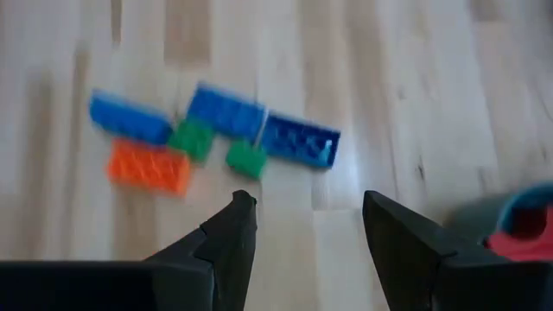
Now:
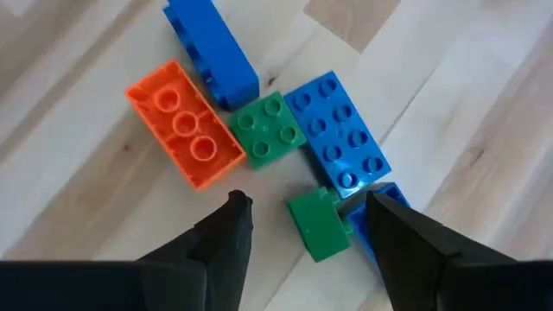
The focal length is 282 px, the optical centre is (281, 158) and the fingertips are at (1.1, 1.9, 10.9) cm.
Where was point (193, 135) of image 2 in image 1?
[155, 166]
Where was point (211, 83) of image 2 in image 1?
[145, 136]
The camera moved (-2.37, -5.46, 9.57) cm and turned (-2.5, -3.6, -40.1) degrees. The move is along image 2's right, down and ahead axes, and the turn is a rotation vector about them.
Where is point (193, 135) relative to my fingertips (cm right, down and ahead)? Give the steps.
Same point in image 1: (155, 166)
Lens distortion: small
With the camera's turn undone = (155, 166) rotated by (2.5, 3.6, 40.1) degrees = (202, 79)
Shift in y = 79 - 135 = -56 px
Pixels from centre = 79 - 158 = -79 px
Depth = (focal length · move down - pixels from centre · move ahead) / shift = (282 · (-5.46) - (-79) · 9.57) / (-56) = (-1539.72 - (-756.03)) / (-56) = -783.69 / (-56) = 14.0 cm
Right of the camera = (x - centre x) · depth / focal length = (193 - 281) · 14.0 / 282 = -4.4 cm
Down from the camera = (y - centre y) · depth / focal length = (135 - 158) · 14.0 / 282 = -1.1 cm
From the fingertips = (right, down, depth) - fingertips = (-4.4, -1.1, 14.0) - (1.1, 1.9, 10.9) = (-5.5, -3.0, 3.1) cm
Between the fingers? no
